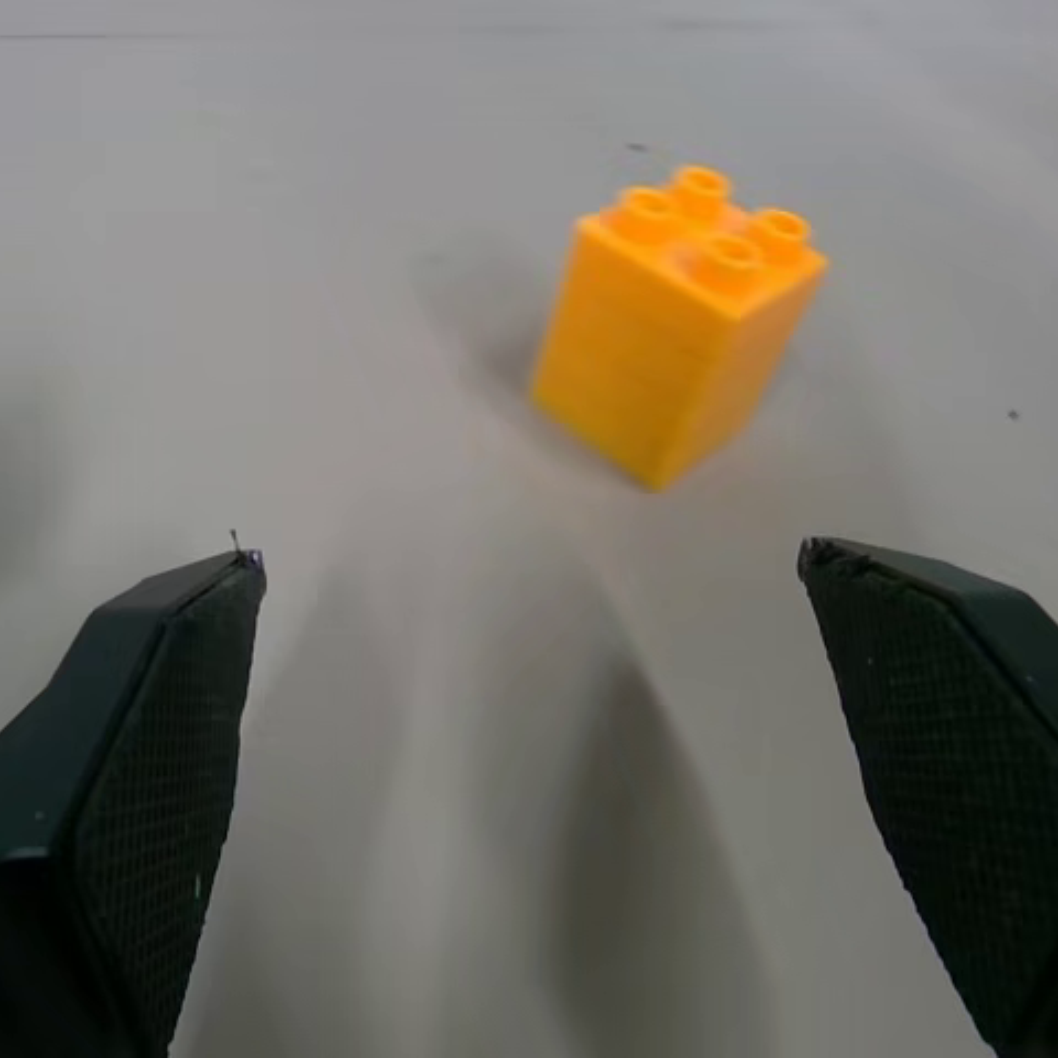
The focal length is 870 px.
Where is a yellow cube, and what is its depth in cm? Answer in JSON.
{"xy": [686, 292], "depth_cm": 13.7}
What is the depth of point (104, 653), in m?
0.070
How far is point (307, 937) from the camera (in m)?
0.098
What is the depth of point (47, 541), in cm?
13.1
